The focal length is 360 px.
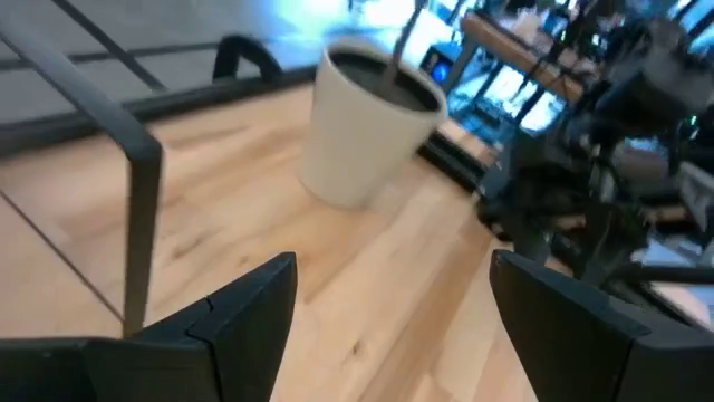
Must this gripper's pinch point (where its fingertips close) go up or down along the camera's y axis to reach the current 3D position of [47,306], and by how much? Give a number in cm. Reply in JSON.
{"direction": "down", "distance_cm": 3.4}

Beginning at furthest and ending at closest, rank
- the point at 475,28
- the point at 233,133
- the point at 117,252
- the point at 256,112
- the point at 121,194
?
1. the point at 475,28
2. the point at 256,112
3. the point at 233,133
4. the point at 121,194
5. the point at 117,252

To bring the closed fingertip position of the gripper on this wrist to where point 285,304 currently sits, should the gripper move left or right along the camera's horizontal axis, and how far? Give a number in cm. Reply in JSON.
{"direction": "left", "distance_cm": 3.0}

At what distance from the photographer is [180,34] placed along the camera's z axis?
219.5cm

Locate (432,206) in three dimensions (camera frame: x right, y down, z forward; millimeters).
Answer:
(95, 2, 480)

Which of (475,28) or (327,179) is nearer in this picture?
(327,179)

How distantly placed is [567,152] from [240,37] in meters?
0.43

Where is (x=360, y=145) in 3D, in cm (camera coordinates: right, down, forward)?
(0.0, -5.4, 33.2)

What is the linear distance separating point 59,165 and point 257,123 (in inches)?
8.08

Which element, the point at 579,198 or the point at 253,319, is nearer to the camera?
the point at 253,319

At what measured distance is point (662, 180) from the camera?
27.7cm

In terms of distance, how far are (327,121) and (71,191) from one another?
21.6cm

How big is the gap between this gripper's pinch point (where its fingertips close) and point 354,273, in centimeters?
24.4

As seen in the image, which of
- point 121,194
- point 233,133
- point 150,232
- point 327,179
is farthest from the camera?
point 233,133

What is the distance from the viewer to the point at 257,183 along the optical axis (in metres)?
0.38

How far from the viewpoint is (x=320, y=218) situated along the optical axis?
38.0 cm

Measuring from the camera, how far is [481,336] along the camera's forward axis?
0.36m

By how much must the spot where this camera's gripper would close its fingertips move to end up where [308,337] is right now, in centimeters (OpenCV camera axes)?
(-5.1, 8.6, 17.5)

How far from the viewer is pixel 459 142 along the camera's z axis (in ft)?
2.13

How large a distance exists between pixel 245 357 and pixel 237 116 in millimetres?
411

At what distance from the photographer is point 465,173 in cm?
54.6

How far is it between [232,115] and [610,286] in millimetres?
552

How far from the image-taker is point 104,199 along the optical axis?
292 millimetres

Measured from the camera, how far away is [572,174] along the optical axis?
1.027 feet

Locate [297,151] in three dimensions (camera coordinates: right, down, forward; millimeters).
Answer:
(-77, -65, 443)

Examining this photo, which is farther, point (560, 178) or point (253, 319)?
point (560, 178)

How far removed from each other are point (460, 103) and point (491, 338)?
8.250ft
